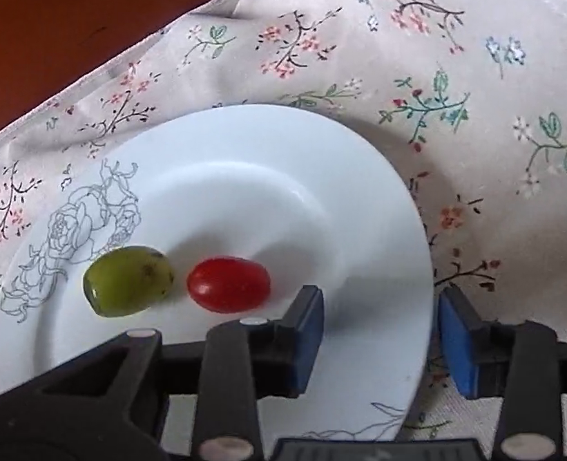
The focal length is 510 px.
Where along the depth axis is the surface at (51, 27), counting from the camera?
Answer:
291mm.
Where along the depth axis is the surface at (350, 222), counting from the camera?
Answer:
189mm.
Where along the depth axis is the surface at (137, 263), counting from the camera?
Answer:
196mm.
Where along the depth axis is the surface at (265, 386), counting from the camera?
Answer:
101mm.
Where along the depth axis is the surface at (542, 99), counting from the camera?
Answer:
148mm.
